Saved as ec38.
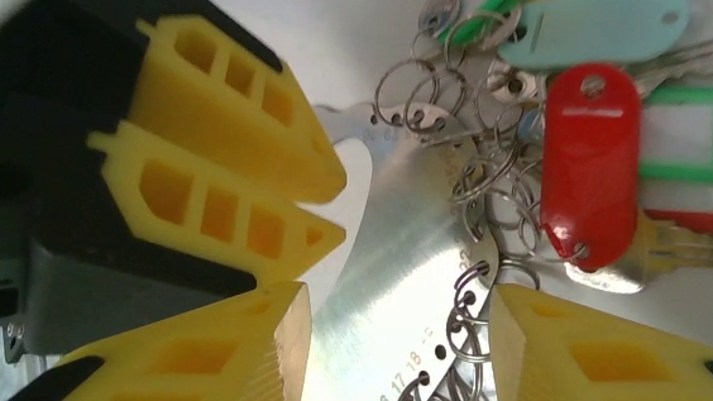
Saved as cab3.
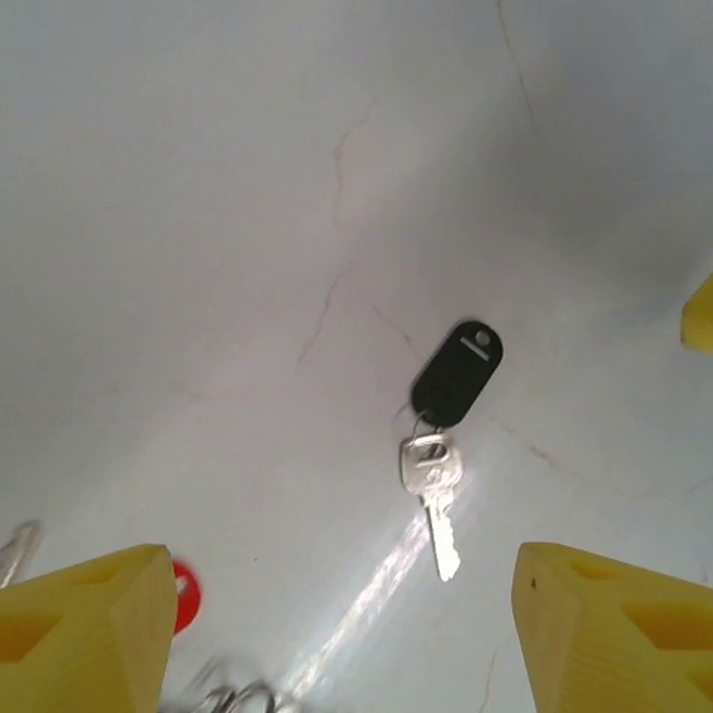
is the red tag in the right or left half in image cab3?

left

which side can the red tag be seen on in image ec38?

right

